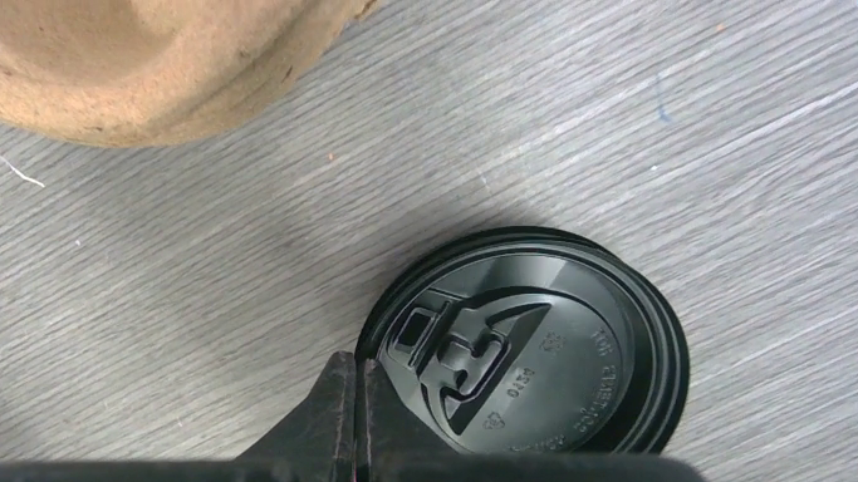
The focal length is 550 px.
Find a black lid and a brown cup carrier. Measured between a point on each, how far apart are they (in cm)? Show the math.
Black lid: at (524, 337), depth ≈ 15.7 cm
Brown cup carrier: at (106, 72), depth ≈ 8.6 cm
Offset in the image plane ≈ 9.8 cm
Depth offset = 15.7 − 8.6 = 7.1 cm
Distance = √(offset in the image plane² + depth offset²) = √(9.8² + 7.1²) = 12.1 cm
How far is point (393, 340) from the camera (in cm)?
15.9
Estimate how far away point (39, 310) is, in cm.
17.2
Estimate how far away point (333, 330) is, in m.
0.176
